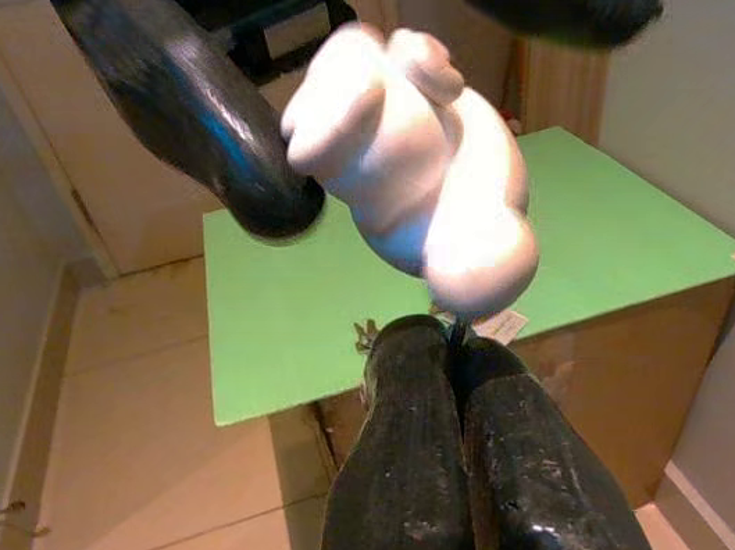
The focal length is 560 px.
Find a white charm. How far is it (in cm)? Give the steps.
Position in the image: (382, 121)
Opposite edges: (317, 53), (532, 276)
Size in the image = √((532 − 317)² + (276 − 53)²) = 310 px
True size ≈ 4.5 cm
Depth = focal length × true size / size in the image = 560 × 4.5 / 310 = 8.1 cm
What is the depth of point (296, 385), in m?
0.549
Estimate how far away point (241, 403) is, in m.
0.543
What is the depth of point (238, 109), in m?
0.085
